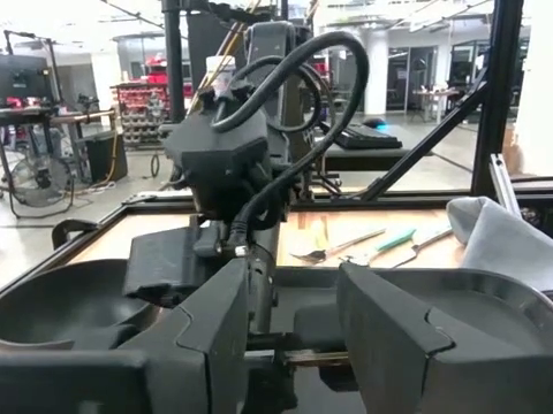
In camera coordinates, pixel <250, 145> has a depth of 0.21 meters.
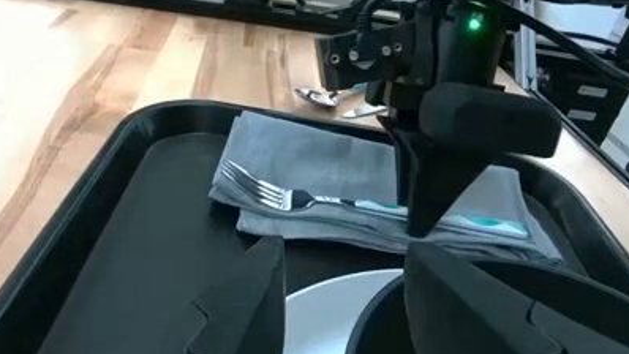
In camera coordinates, pixel <24, 229> has a depth of 0.29 meters.
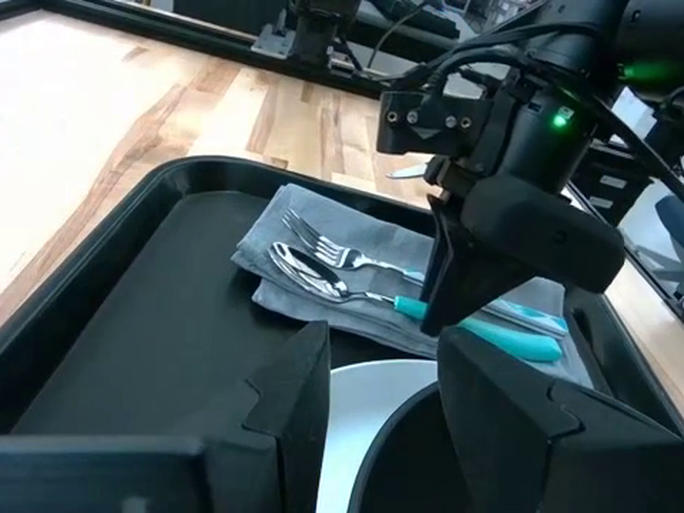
In camera coordinates, pixel <364, 287> has a depth of 0.31 meters.
